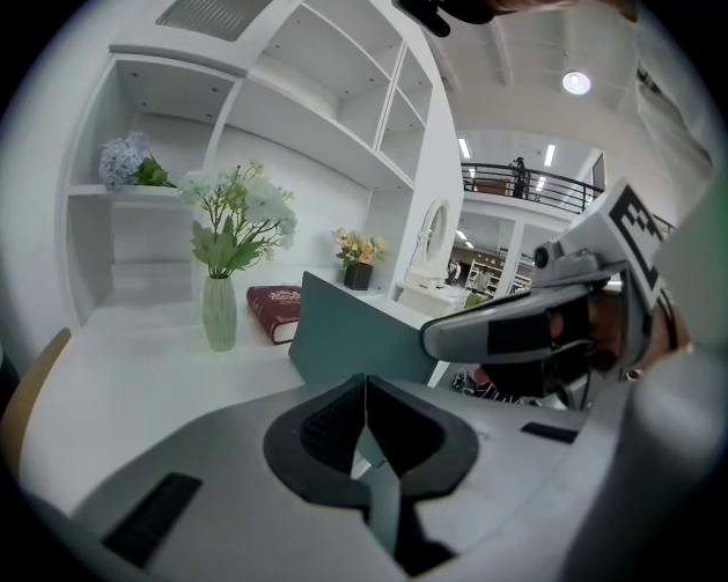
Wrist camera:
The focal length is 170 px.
the point at (267, 207) range from camera (cm):
18
depth of the point at (411, 153) (cm):
66
which farther the point at (427, 329) vs the point at (473, 281):
point at (473, 281)
the point at (470, 142) z-depth (cm):
356
